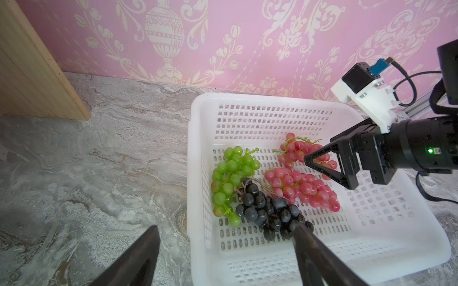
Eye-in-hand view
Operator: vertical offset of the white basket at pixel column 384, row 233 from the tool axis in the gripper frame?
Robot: down: 16.7 centimeters
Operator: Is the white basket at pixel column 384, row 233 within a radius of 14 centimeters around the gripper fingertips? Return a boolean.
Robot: false
